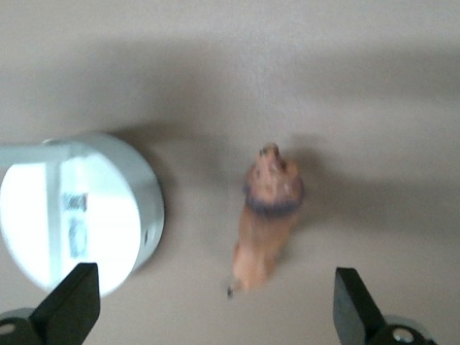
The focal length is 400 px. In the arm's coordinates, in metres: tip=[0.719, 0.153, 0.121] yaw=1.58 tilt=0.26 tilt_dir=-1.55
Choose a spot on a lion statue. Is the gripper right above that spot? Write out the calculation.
Lion statue: at (267, 215)
Where the gripper would land: (253, 238)
Error right in the picture ≈ 0.012 m
Error up in the picture ≈ 0.019 m
Picture right, in the arm's axes = (cos(yaw), sin(yaw)) = (cos(1.58), sin(1.58)) = (-0.009, 1.000)
Picture up, in the arm's axes = (-sin(yaw), cos(yaw)) = (-1.000, -0.009)
Move = error right · picture right + error up · picture up = 0.012 · (-0.009, 1.000) + 0.019 · (-1.000, -0.009) = (-0.019, 0.012) m
Goal = tip + move = (0.719, 0.153) + (-0.019, 0.012) = (0.700, 0.165) m
Length of the move = √((-0.019)² + 0.012²) = 0.022 m
Lined up (within 0.02 m)? 0.022 ≥ 0.02, so no
